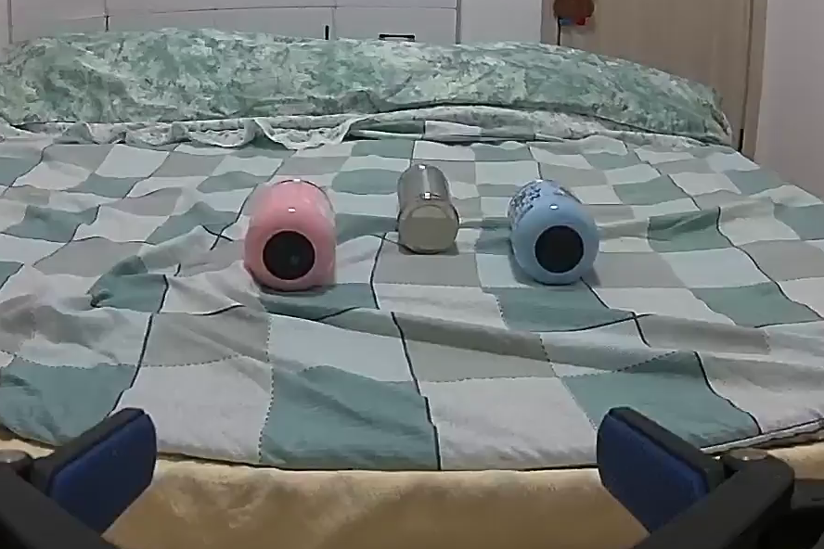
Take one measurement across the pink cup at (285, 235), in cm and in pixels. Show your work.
Physical span ≈ 7.7 cm
Endpoints: (245, 235), (335, 235)
Span in pixels = 335 − 245 = 90 px
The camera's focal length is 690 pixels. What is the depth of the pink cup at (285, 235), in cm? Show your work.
Distance from the camera = focal length × physical span / span in pixels = 690 × 7.7 / 90 = 59.0 cm
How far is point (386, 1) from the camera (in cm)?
228.3
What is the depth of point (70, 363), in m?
0.44
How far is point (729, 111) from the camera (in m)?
2.39
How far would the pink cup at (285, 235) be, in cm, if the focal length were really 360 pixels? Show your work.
Distance from the camera = focal length × physical span / span in pixels = 360 × 7.7 / 90 = 30.8 cm
